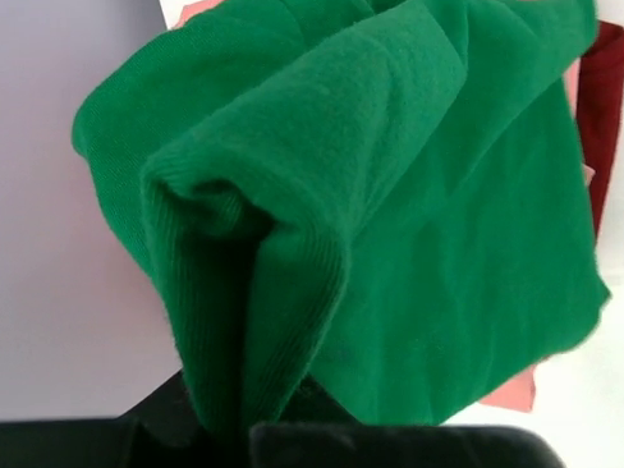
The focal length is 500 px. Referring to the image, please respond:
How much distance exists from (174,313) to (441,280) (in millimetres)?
151

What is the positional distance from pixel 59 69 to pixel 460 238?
0.275m

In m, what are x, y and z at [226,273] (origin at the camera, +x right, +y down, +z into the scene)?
(-0.013, 0.006, 0.078)

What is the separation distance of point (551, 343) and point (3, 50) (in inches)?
13.32

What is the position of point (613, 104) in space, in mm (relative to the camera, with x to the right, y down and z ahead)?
(155, -67, 270)

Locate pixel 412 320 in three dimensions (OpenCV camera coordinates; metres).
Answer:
(0.040, 0.034, 0.201)

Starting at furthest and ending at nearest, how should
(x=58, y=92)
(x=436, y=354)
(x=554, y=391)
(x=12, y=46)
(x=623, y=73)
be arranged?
(x=554, y=391) → (x=58, y=92) → (x=12, y=46) → (x=623, y=73) → (x=436, y=354)

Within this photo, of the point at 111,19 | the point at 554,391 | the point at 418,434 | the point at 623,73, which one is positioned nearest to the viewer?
the point at 418,434

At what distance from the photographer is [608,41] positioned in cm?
26.3

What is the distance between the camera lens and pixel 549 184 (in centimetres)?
23.2

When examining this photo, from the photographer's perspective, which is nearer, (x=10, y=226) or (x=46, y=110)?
(x=10, y=226)

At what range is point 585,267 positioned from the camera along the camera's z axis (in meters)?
0.236

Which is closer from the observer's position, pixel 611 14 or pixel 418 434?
pixel 418 434

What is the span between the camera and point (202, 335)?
0.248 ft

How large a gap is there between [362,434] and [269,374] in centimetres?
4.7

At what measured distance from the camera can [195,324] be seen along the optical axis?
75 mm

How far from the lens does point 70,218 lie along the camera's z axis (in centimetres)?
31.6

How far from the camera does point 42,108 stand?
0.306 m

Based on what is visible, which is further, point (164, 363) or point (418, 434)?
point (164, 363)

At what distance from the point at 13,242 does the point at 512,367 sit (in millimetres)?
275

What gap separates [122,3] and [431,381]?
1.138 feet

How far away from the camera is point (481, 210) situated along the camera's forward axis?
0.216 m

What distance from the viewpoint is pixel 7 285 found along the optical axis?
27.4 centimetres
